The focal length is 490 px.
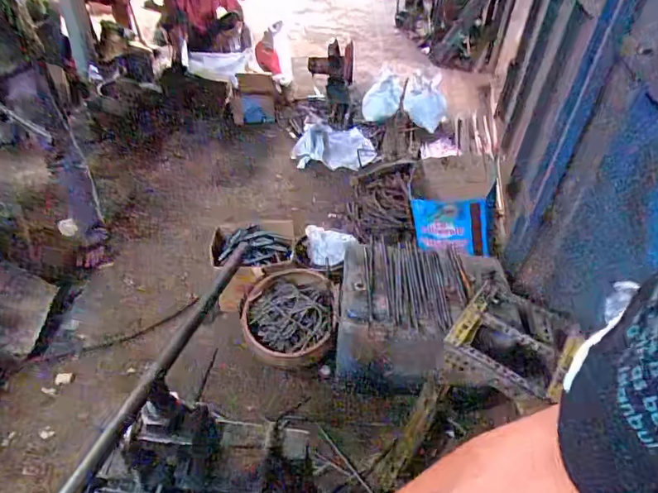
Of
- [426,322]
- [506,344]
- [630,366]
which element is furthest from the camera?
[426,322]

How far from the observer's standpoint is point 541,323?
3.689 ft

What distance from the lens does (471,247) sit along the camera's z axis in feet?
6.036

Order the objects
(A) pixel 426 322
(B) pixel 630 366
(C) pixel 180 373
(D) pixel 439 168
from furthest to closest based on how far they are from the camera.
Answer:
1. (D) pixel 439 168
2. (C) pixel 180 373
3. (A) pixel 426 322
4. (B) pixel 630 366

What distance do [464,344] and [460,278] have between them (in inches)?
17.03

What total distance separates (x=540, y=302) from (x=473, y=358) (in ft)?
0.932

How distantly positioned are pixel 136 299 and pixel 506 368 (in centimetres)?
131.0

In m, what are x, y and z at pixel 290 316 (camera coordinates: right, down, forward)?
(-0.123, 0.225, 1.571)

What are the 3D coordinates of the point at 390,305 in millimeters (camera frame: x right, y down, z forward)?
(171, 165, 1359)

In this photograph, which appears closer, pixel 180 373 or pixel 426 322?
pixel 426 322

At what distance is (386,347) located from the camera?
141.2 cm

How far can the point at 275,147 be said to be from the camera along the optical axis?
272.9cm

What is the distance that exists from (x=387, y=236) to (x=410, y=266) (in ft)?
1.982

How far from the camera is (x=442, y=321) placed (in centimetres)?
135.2

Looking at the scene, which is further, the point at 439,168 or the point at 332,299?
the point at 439,168

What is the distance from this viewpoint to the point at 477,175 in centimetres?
215.1

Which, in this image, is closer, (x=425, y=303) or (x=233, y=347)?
(x=425, y=303)

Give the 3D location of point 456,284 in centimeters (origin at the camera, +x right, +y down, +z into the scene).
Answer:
(37.4, 11.0, 142.9)

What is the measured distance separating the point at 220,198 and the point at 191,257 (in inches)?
25.35

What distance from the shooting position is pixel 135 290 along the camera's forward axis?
1.774 m

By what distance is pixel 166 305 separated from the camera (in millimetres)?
1790

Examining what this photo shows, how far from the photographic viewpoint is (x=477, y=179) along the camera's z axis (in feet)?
7.064

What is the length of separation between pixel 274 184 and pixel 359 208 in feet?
1.363
